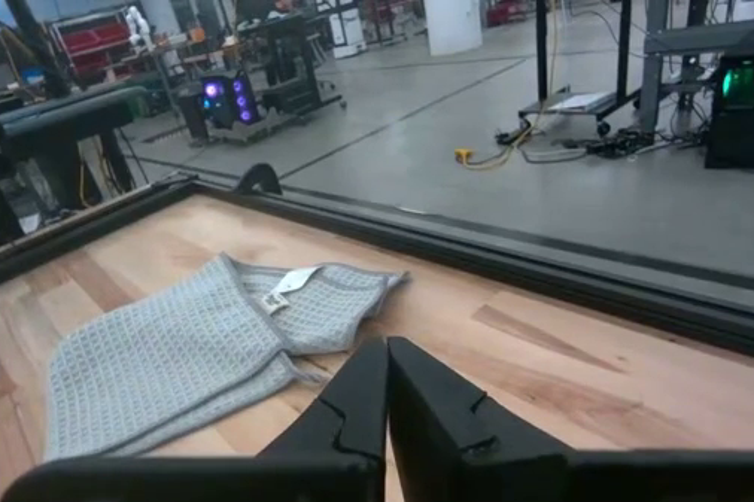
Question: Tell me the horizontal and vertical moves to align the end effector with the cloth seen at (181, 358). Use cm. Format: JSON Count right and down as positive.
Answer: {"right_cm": -13.0, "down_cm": 13.7}

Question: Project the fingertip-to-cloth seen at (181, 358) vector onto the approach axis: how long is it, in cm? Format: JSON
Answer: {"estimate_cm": 22.7}

